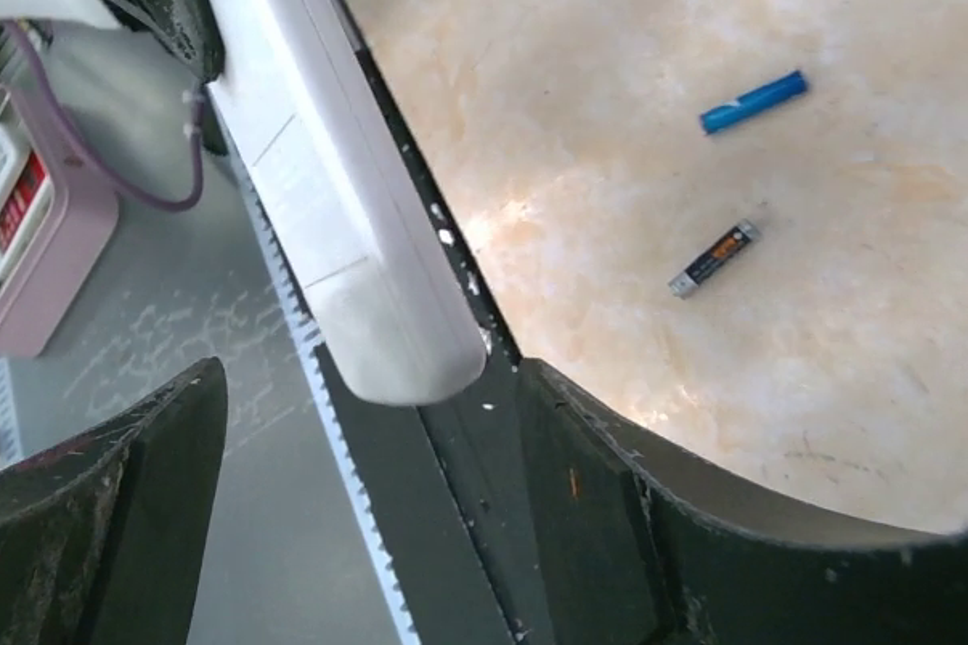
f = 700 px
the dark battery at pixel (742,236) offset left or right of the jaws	right by 15 centimeters
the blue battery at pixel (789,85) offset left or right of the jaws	right by 17 centimeters
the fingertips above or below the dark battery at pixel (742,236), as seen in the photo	below
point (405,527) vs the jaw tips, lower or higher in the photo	lower
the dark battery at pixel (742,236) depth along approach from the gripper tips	12 centimeters
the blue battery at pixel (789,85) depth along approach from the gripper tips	16 centimeters
